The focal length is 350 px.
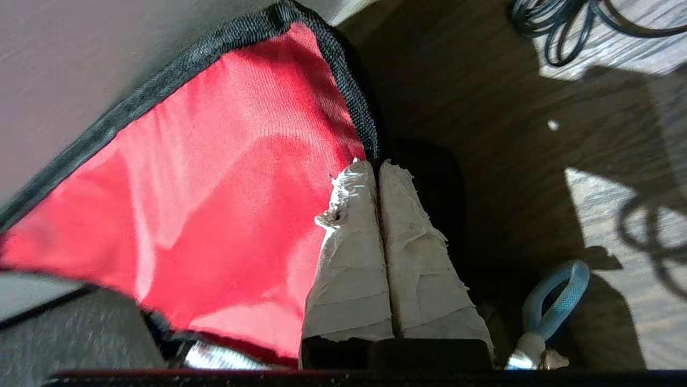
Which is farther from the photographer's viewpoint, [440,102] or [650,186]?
[440,102]

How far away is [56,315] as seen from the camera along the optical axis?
571 millimetres

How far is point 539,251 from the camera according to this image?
0.774 ft

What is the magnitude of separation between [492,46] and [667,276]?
0.17 m

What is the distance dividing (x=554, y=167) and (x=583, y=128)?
27mm

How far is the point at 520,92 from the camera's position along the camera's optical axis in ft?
0.69

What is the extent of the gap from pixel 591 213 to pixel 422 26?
15.8 centimetres

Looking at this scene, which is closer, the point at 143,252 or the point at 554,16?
the point at 554,16

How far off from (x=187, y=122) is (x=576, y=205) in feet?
0.75

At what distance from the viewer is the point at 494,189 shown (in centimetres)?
23.9

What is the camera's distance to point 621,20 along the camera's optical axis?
0.17 metres

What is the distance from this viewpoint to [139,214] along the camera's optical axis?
0.729 ft

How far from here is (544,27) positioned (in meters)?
0.19

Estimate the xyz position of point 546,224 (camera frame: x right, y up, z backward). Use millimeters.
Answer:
(132, -19, -227)

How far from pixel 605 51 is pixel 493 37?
0.06 m

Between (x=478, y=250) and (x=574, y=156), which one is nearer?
(x=574, y=156)

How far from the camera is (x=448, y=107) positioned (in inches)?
9.39

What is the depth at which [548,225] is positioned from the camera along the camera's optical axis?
22.6cm

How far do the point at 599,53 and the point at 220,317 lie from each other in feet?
0.94

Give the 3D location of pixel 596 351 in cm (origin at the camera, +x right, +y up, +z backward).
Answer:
(17.4, -10.8, -23.9)

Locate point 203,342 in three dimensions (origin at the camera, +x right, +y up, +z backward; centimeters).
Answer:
(-11.0, -11.3, -26.7)
